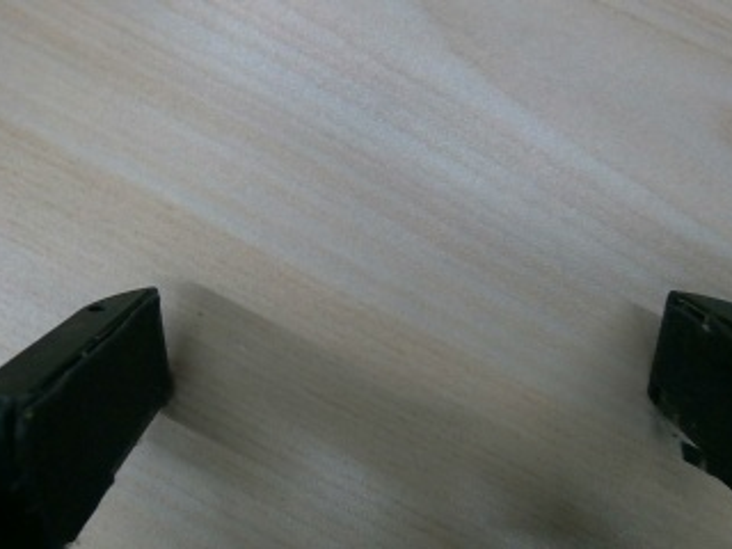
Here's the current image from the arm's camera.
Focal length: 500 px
[request] depth of pixel (x=625, y=495)
[cm] A rough figure will do.
[reply] 9
[request] Estimate the real-world distance between pixel (x=600, y=463) and pixel (x=422, y=186). [cm] A rough figure will do.
[reply] 6
[request] Pixel (x=312, y=239) is how far from pixel (x=497, y=241)? [cm] A rough figure will do.
[reply] 4
